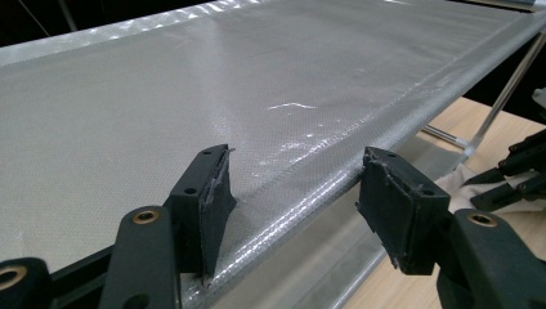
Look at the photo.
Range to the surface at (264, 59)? 260 millimeters.
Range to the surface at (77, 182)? 155 millimeters.
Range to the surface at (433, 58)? 240 millimeters.
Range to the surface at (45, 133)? 193 millimeters.
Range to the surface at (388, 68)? 233 millimeters.
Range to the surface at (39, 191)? 150 millimeters.
